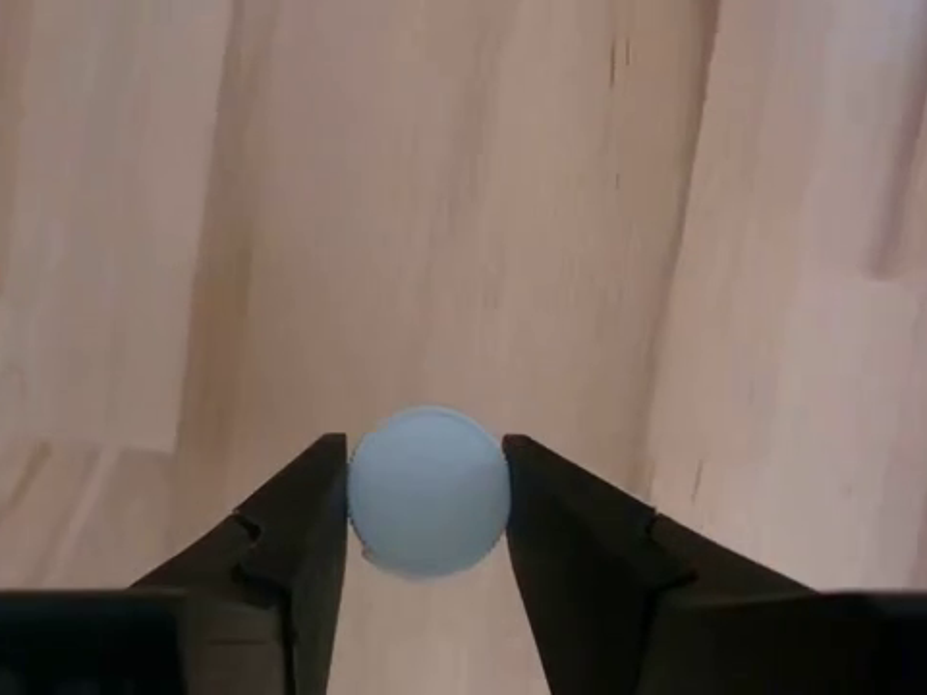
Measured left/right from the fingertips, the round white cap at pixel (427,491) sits 0.003 meters to the left.
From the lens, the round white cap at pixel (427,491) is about 0.091 meters away.
